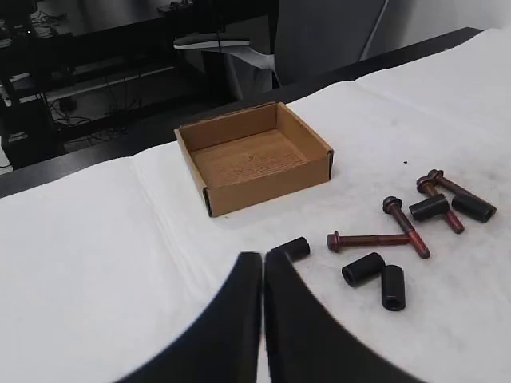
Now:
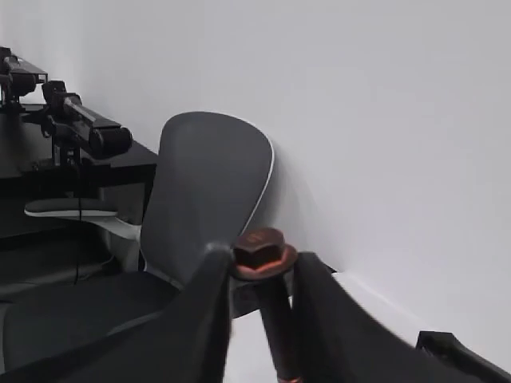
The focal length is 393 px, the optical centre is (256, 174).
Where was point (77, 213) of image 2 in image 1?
[216, 44]
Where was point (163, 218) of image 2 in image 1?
[294, 35]
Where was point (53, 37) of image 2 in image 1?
out of view
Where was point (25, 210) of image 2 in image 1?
[174, 45]
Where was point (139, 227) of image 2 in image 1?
[271, 56]
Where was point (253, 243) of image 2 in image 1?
moved
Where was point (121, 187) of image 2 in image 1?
[248, 22]
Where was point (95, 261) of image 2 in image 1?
hidden
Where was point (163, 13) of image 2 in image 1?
out of view
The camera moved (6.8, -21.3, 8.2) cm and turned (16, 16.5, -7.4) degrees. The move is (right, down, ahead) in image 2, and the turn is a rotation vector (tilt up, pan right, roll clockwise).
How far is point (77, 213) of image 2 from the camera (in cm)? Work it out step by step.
Same point in image 1: (216, 44)
Lens distortion: small
With the camera's turn undone = (216, 44) rotated by (-16, -16.5, 7.4) degrees = (111, 142)
Shift in y = 142 - 213 = -71 px
Pixels from centre = 142 - 174 = -32 px
Depth = (focal length * move down - pixels from centre * move ahead) / shift = (393 * (-21.3) - (-32) * 8.2) / (-71) = (-8370.9 - (-262.4)) / (-71) = -8108.5 / (-71) = 114.2 cm
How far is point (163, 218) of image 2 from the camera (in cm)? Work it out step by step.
Same point in image 1: (294, 35)
Lens distortion: small
With the camera's turn undone = (294, 35) rotated by (-16, -16.5, 7.4) degrees = (190, 148)
Shift in y = 148 - 218 = -70 px
Pixels from centre = 148 - 174 = -26 px
Depth = (focal length * move down - pixels from centre * move ahead) / shift = (393 * (-21.3) - (-26) * 8.2) / (-70) = (-8370.9 - (-213.2)) / (-70) = -8157.7 / (-70) = 116.5 cm
